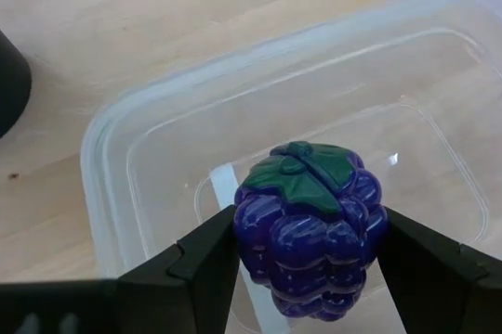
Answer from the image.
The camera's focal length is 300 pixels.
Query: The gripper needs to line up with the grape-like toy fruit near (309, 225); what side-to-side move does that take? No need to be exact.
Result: 4 mm left
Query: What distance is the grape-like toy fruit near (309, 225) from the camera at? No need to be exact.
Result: 75 mm
